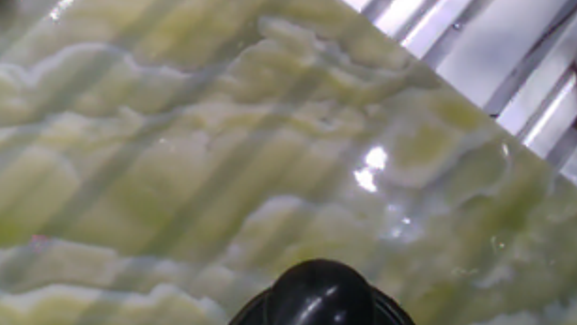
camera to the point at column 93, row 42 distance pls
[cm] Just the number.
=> 40.7
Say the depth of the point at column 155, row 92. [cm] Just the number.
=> 40.3
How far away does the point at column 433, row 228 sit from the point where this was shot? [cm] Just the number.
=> 39.7
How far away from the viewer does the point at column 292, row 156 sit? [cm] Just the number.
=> 40.0
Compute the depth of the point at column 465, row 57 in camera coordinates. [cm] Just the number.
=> 42.6
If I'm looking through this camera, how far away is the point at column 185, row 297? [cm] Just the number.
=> 37.7
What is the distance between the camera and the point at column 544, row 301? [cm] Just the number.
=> 39.2
